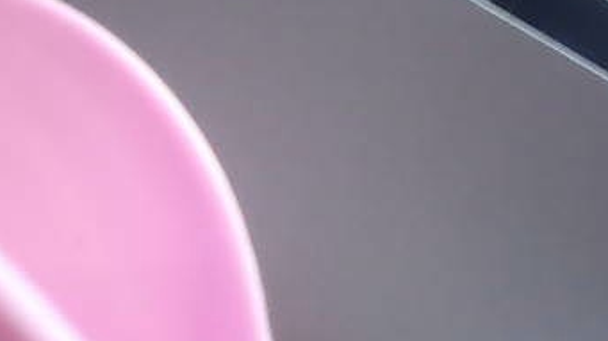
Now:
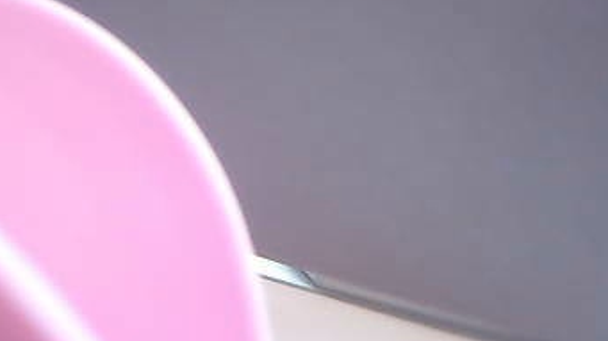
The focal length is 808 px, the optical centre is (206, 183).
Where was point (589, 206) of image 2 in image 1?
[403, 300]
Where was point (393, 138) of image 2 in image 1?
[251, 204]
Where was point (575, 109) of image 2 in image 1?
[405, 215]
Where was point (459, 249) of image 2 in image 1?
[289, 314]
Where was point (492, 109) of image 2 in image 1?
[339, 199]
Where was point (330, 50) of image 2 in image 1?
[213, 116]
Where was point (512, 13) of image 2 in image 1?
[368, 122]
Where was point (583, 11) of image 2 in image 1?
[425, 135]
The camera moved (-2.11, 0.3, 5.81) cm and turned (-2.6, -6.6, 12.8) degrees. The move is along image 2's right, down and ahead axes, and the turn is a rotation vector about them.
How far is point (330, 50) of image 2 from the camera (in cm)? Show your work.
In image 1: (213, 116)
Lens distortion: small
With the camera's turn undone = (213, 116) rotated by (2.6, 6.6, -12.8) degrees = (287, 68)
Shift in x = 287 - 330 = -43 px
Pixels from centre = 287 - 206 = 81 px
Depth = (focal length · move right - pixels from centre · move ahead) / shift = (808 · (-2.11) - 81 · 5.81) / (-43) = (-1704.88 - 470.61) / (-43) = -2175.49 / (-43) = 50.6 cm
